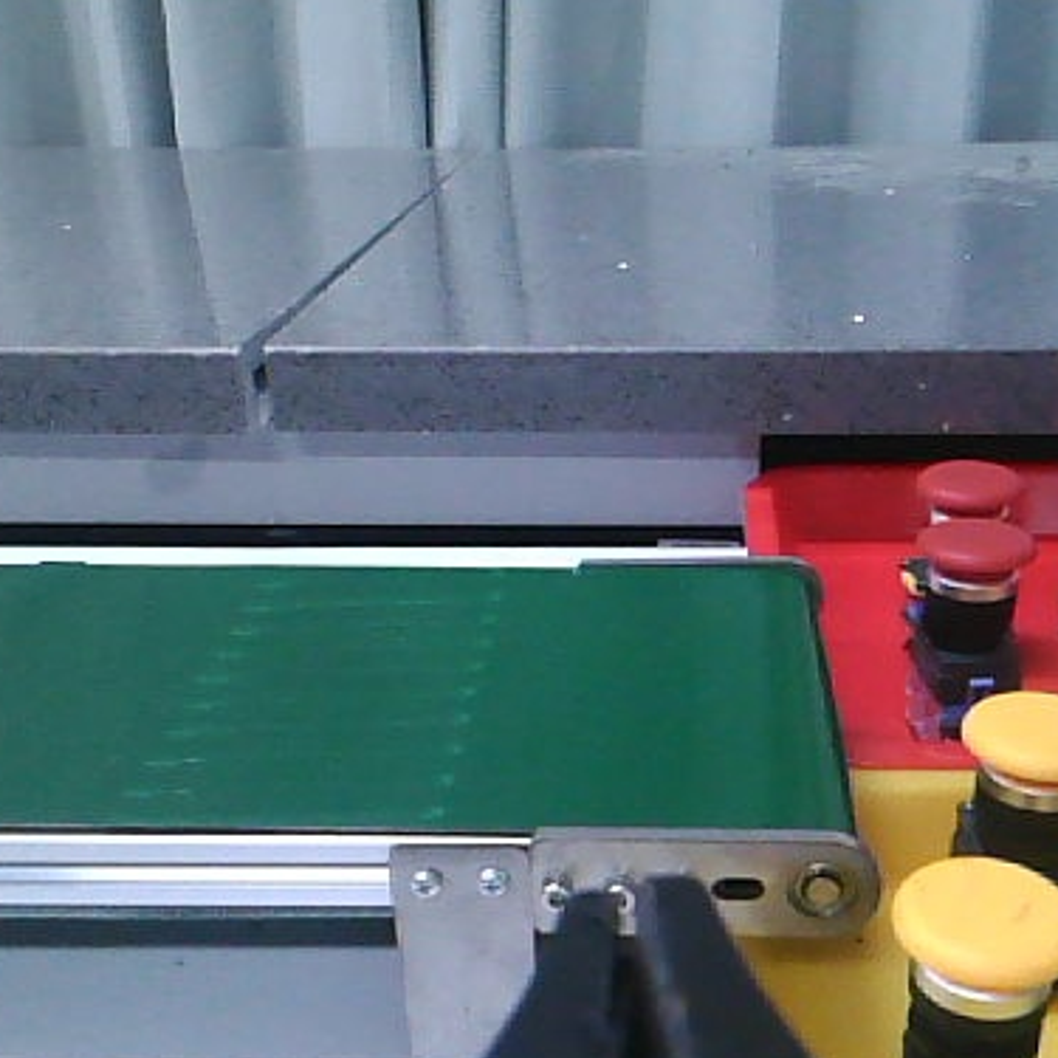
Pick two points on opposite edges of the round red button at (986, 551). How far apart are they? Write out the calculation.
Actual span ≈ 3.6 cm
Edge pixels: (918, 551), (1034, 551)
Span in the image = 1034 − 918 = 116 px
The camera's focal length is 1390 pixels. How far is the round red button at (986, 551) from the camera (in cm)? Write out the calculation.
Depth = focal length × actual span / span in the image = 1390 × 3.6 / 116 = 43.1 cm
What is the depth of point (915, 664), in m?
0.479
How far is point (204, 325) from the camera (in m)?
0.630
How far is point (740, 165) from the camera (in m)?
0.974
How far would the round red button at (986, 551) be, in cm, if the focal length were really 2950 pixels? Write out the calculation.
Depth = focal length × actual span / span in the image = 2950 × 3.6 / 116 = 91.6 cm
